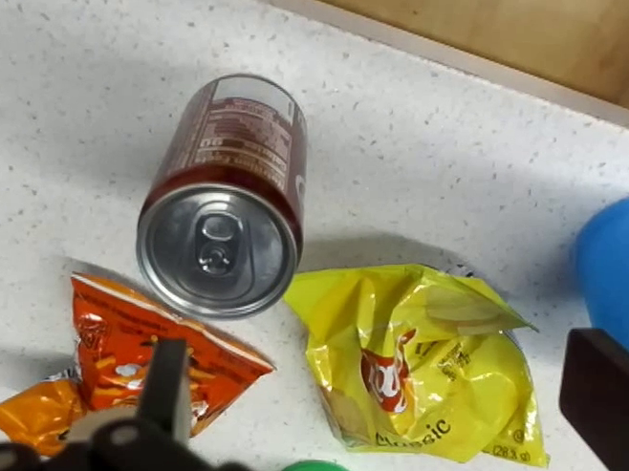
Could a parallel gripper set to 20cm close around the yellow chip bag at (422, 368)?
Yes.
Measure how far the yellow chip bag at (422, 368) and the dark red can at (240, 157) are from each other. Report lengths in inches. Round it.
7in.
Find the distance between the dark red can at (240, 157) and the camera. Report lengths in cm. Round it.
23cm.
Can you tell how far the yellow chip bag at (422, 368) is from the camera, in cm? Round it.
35cm.
